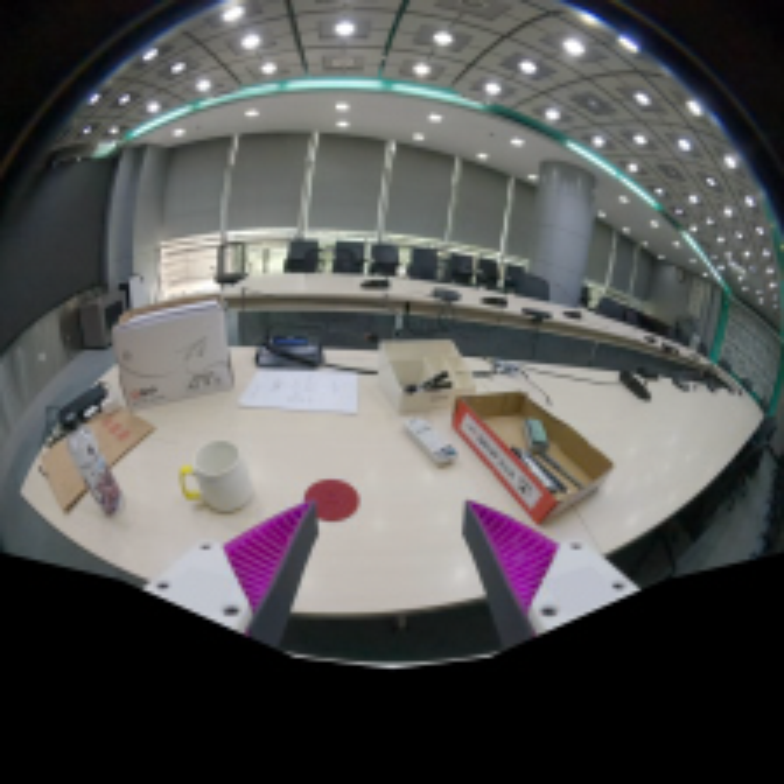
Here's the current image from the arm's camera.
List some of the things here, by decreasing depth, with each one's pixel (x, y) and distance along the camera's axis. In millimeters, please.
- black office chair: [512, 274], 5847 mm
- black office chair: [488, 274], 5734 mm
- black office chair: [460, 267], 5255 mm
- black office chair: [425, 260], 5042 mm
- black office chair: [383, 257], 4859 mm
- black office chair: [302, 257], 3995 mm
- black office chair: [348, 257], 3841 mm
- black office chair: [530, 285], 3552 mm
- black office chair: [607, 306], 3371 mm
- beige open box: [400, 362], 784 mm
- white paper sheet: [274, 390], 751 mm
- beige open box: [488, 421], 739 mm
- white remote control: [421, 432], 629 mm
- white box: [169, 351], 575 mm
- red round coaster: [330, 498], 473 mm
- white mug: [222, 477], 376 mm

